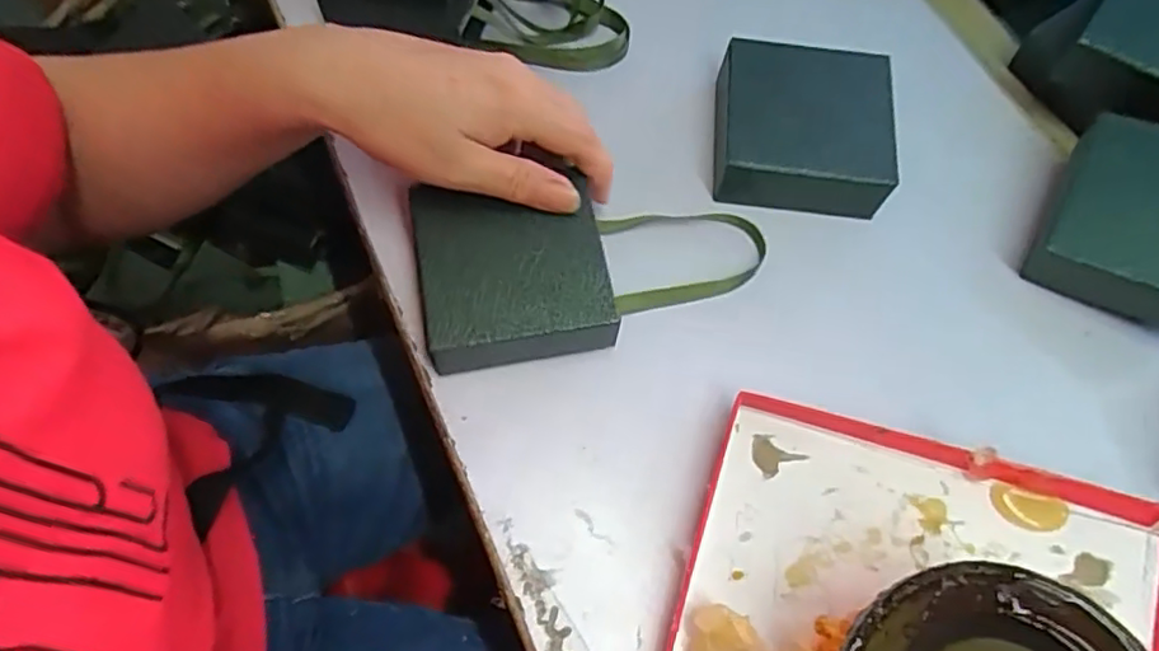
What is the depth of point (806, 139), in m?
0.391
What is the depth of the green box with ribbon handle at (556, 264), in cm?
36.7
